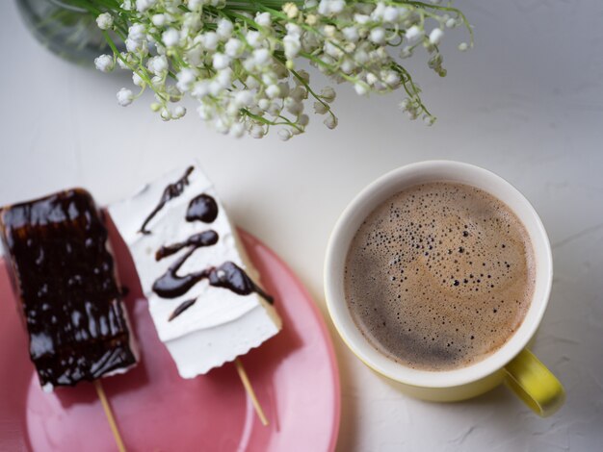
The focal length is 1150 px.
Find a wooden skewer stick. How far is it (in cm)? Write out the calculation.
Pixel: (250, 391)
Endpoints: (235, 359), (266, 425)
Apparent size = sqrt((266 - 235)^2 + (425 - 359)^2) = 73 px
Actual size: about 3.1 cm
Distance = focal length * actual size / apparent size = 1150 * 3.1 / 73 = 48.8 cm
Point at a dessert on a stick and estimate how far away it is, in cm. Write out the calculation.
Pixel: (196, 274)
Endpoints: (155, 182), (263, 420)
Apparent size = sqrt((263 - 155)^2 + (420 - 182)^2) = 261 px
Actual size: about 11.2 cm
Distance = focal length * actual size / apparent size = 1150 * 11.2 / 261 = 49.3 cm
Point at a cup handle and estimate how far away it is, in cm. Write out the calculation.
Pixel: (535, 384)
Endpoints: (513, 358), (556, 411)
Apparent size = sqrt((556 - 513)^2 + (411 - 358)^2) = 68 px
Actual size: about 2.5 cm
Distance = focal length * actual size / apparent size = 1150 * 2.5 / 68 = 42.3 cm
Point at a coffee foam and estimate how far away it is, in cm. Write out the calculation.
Pixel: (440, 276)
Endpoints: (361, 330), (519, 220)
Apparent size = sqrt((519 - 361)^2 + (330 - 220)^2) = 193 px
Actual size: about 7.5 cm
Distance = focal length * actual size / apparent size = 1150 * 7.5 / 193 = 44.7 cm
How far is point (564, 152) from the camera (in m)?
0.513
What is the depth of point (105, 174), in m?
0.533
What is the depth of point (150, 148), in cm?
53.2
